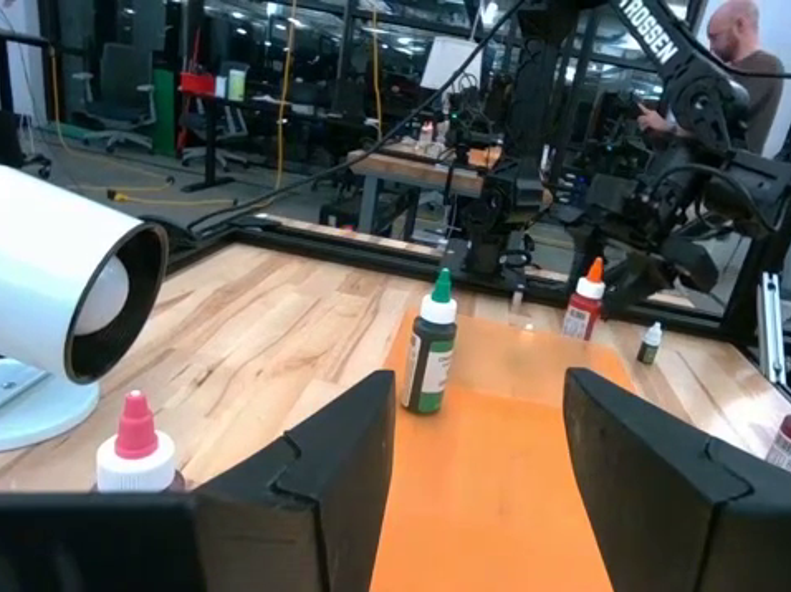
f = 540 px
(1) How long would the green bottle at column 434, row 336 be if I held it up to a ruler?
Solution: 11.8 cm.
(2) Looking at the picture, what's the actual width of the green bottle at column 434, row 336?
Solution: 3.3 cm.
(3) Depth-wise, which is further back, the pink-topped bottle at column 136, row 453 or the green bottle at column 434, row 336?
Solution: The green bottle.
